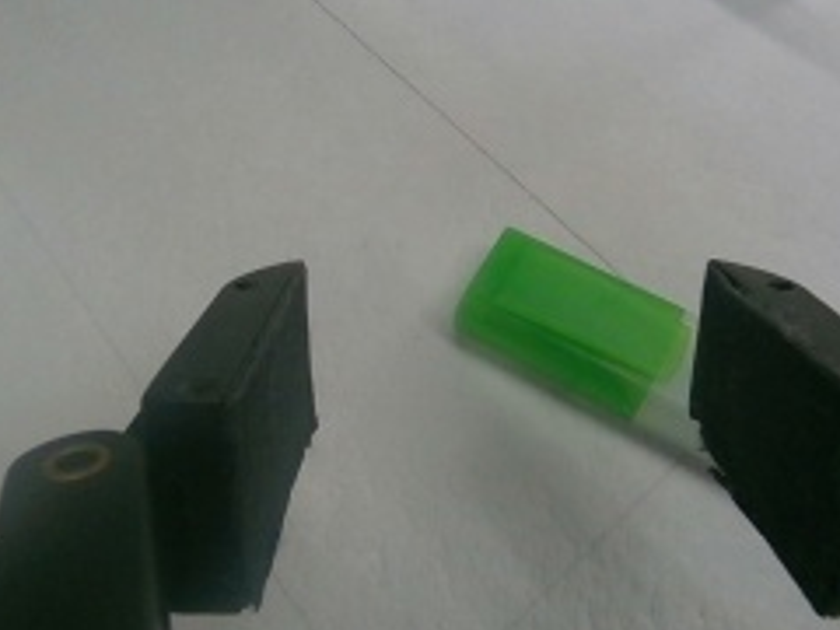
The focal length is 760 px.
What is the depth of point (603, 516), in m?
0.14
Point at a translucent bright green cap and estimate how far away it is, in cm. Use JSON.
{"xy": [554, 313], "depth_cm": 14.5}
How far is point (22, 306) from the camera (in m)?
0.16
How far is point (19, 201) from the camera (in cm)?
17.4
